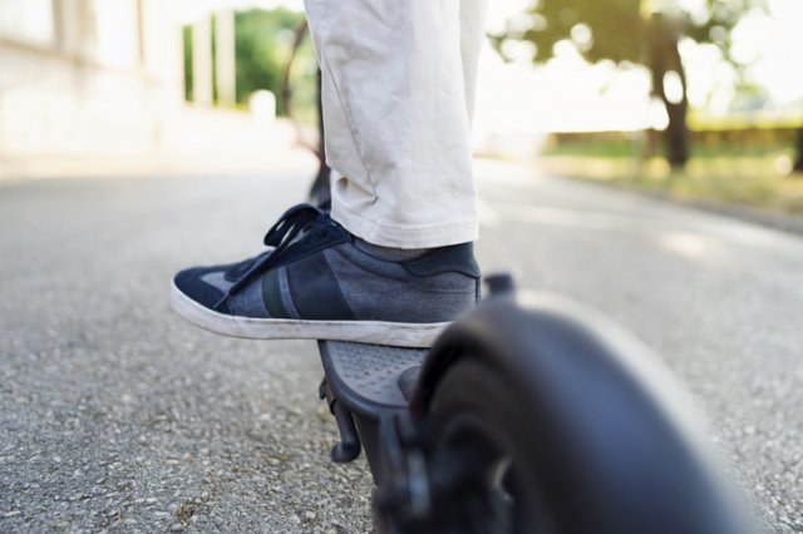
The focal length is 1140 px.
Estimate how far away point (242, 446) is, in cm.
117.2
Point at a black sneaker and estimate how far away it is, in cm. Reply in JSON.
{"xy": [330, 287], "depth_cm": 106.7}
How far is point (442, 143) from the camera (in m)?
1.03
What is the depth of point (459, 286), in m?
1.06
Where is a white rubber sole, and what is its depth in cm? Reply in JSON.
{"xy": [306, 326], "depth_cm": 107.6}
